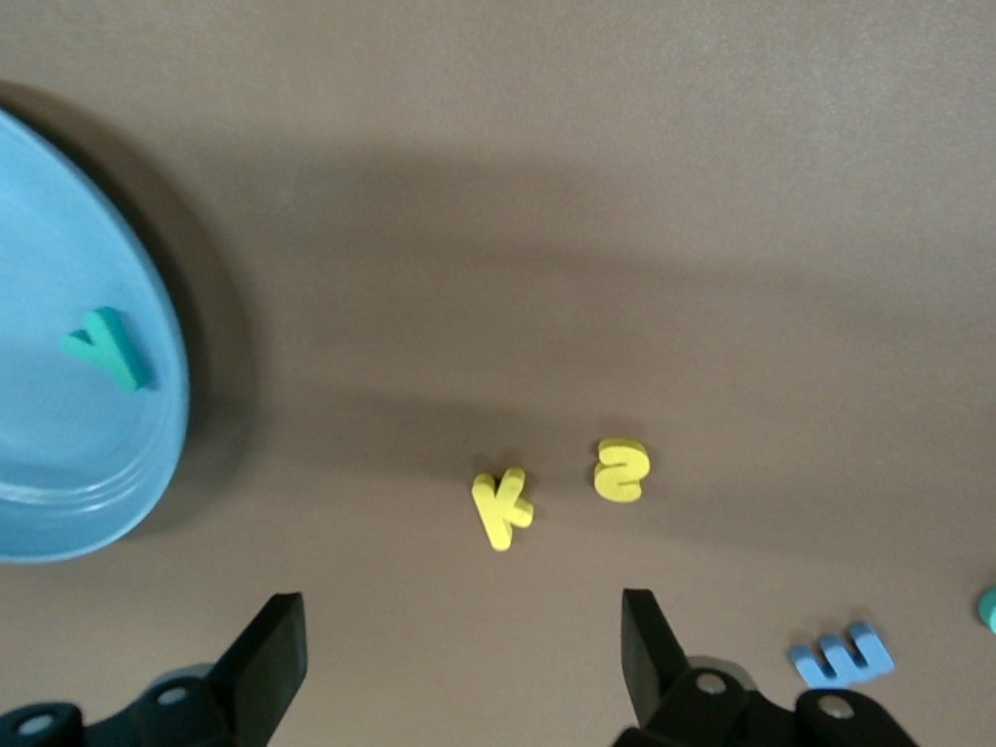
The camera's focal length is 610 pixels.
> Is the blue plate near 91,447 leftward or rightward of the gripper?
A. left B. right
A.
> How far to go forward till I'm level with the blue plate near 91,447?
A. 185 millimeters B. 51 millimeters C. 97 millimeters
C.
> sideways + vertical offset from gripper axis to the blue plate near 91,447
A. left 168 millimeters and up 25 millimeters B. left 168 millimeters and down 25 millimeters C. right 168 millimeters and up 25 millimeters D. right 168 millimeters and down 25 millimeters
A.
